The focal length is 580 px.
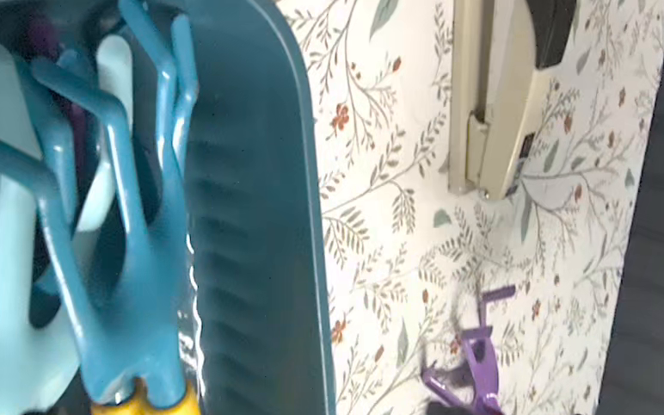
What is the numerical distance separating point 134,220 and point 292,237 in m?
0.066

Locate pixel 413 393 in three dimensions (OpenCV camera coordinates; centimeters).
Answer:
(4.8, 11.0, 41.3)

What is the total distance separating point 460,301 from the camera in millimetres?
435

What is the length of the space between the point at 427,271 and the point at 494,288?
98 millimetres

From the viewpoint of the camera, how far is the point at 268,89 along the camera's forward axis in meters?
0.188

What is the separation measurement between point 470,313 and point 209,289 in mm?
251

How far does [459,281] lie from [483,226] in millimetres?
41

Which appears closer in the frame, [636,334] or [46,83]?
[46,83]

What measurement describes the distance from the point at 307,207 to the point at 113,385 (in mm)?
79

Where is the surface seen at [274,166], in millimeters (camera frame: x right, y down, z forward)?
(-21, -14, 202)

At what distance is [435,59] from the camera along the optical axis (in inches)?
13.66

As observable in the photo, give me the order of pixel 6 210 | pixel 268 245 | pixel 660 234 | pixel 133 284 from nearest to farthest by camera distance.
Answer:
pixel 6 210
pixel 133 284
pixel 268 245
pixel 660 234

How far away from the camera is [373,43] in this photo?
0.302 m

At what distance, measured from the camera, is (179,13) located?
173 mm

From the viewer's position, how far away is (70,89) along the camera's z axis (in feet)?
0.447

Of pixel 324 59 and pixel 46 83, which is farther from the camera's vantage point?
pixel 324 59

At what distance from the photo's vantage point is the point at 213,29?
0.592 ft

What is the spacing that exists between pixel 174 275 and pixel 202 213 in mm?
62

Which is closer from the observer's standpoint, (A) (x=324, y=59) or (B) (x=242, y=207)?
(B) (x=242, y=207)

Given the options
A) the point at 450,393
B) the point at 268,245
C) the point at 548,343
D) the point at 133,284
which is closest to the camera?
the point at 133,284

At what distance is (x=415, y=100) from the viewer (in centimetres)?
34.1

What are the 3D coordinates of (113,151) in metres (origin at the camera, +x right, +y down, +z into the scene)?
(-0.058, -0.013, 0.145)

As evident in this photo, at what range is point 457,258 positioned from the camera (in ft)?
1.375
